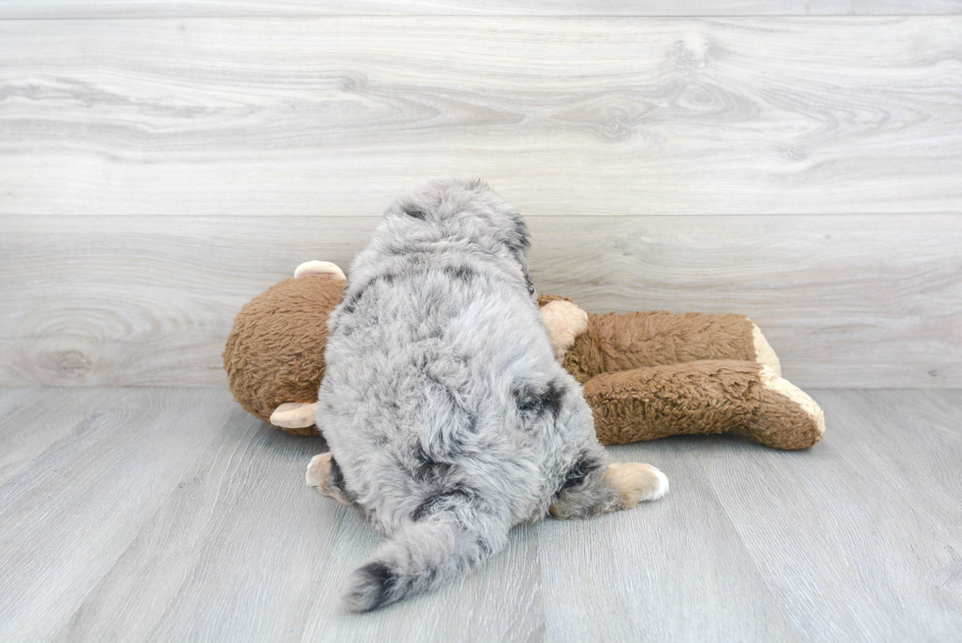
> how long is the thing, the brown teddy bear plush
17.3 inches
